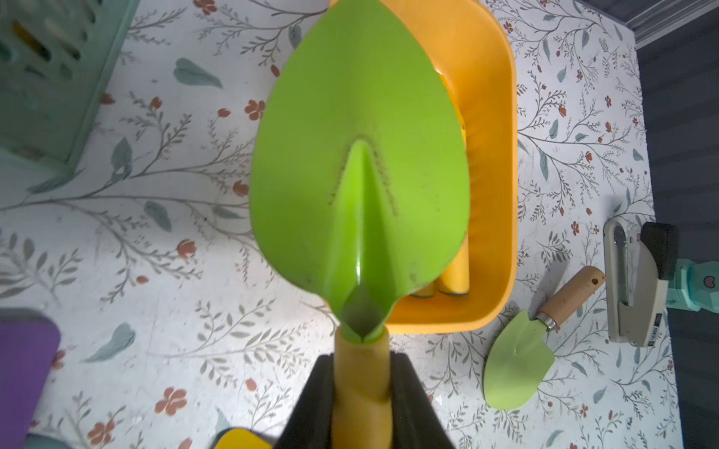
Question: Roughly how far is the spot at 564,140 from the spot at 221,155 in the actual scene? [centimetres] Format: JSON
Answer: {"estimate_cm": 41.3}

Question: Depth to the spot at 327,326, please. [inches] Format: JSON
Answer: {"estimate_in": 8.0}

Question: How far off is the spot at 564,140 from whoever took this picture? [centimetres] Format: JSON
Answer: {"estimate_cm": 33.8}

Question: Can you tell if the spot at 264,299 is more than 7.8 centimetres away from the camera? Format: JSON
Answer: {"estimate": true}

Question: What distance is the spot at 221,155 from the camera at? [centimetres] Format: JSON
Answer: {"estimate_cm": 18.7}

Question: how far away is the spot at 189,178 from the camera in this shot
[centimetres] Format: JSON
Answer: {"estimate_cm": 17.9}

